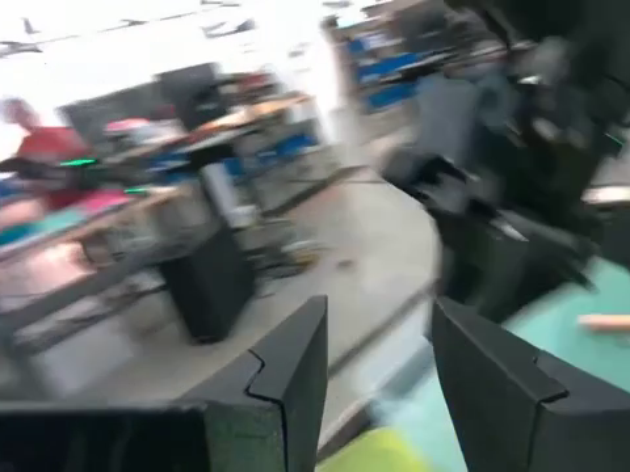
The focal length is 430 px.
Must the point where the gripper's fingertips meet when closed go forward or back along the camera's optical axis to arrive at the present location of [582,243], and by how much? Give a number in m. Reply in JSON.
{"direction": "forward", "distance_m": 0.084}

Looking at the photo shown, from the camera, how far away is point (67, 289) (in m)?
2.434

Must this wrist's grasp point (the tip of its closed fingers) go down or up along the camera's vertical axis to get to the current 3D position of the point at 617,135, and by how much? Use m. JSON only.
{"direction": "up", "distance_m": 0.070}

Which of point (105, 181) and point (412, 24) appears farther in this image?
point (412, 24)

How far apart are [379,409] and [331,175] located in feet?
15.378

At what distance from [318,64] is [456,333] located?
536.5cm

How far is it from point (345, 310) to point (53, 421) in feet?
7.709

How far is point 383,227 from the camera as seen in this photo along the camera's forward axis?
3.252 m

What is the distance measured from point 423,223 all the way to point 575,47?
9.703ft

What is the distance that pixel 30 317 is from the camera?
238.0 cm

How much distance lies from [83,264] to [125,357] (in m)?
0.784

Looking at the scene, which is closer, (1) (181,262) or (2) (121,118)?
(1) (181,262)

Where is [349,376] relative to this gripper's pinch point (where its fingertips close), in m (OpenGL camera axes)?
(0.137, -0.594, -1.729)

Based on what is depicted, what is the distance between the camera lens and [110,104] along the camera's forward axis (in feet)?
12.712

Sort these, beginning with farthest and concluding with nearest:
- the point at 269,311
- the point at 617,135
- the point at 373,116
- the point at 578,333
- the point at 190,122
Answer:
the point at 373,116
the point at 190,122
the point at 269,311
the point at 578,333
the point at 617,135

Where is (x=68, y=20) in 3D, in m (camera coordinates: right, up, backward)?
(-2.196, 1.934, -3.939)

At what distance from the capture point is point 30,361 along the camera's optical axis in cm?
264.2

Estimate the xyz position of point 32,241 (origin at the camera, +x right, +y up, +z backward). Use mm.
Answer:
(-1542, -33, -2412)

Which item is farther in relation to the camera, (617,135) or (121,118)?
(121,118)

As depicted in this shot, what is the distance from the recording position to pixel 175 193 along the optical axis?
8.800 ft

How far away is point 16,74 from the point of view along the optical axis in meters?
3.702

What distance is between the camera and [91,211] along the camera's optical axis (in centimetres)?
266.2

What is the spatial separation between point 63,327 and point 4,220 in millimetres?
832

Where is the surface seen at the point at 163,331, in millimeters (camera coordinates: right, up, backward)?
(-977, -618, -2812)

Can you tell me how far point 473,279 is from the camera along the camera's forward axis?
0.761ft

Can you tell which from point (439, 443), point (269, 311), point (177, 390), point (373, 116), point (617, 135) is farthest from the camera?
point (373, 116)

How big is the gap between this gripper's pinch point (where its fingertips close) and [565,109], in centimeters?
15.3
